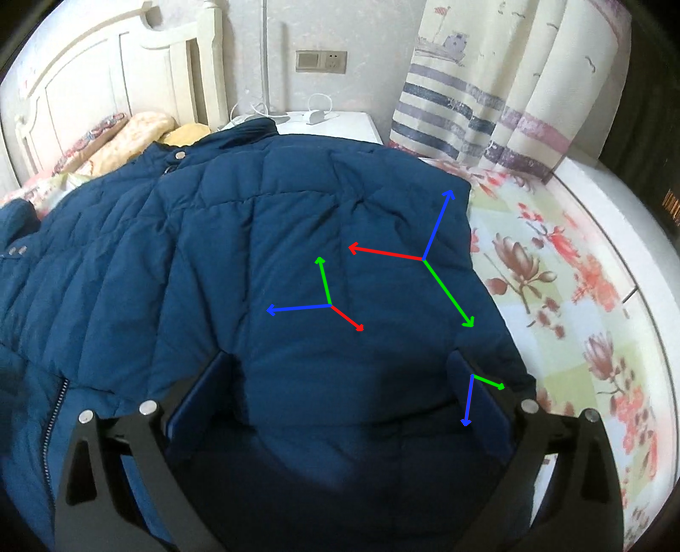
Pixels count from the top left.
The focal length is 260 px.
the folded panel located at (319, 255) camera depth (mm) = 135
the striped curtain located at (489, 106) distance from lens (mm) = 374
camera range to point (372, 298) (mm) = 121
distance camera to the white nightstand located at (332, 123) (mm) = 721
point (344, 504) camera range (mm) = 73
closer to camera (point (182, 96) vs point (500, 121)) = point (500, 121)
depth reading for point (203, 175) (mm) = 173
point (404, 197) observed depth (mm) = 160
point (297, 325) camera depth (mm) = 113
